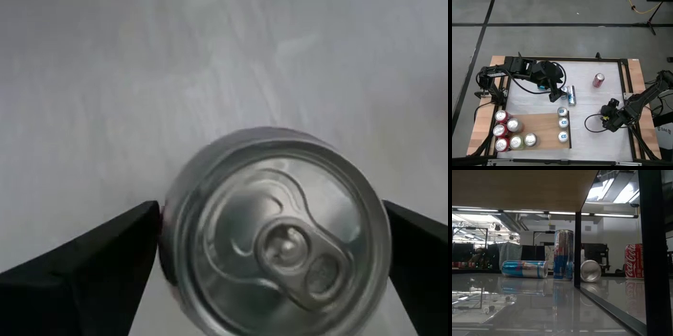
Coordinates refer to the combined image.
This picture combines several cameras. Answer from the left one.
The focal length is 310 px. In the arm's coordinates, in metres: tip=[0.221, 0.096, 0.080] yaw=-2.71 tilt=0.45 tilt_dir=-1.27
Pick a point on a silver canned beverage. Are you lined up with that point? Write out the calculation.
Silver canned beverage: at (275, 230)
Spot straight below the gripper: (271, 216)
Gap right in the image ≈ -0.004 m
Gap up in the image ≈ -0.001 m
Image right, in the arm's axes = (cos(yaw), sin(yaw)) = (cos(-2.71), sin(-2.71)) = (-0.908, -0.418)
Image up, in the arm's axes = (-sin(yaw), cos(yaw)) = (0.418, -0.908)
Move = gap right · image right + gap up · image up = -0.004 · (-0.908, -0.418) + (-0.001) · (0.418, -0.908) = (0.003, 0.003) m
Target = tip + move = (0.221, 0.096) + (0.003, 0.003) = (0.224, 0.099) m
Length of the move = √(0.003² + 0.003²) = 0.004 m
Lined up (within 0.02 m)? 0.004 < 0.02, so yes
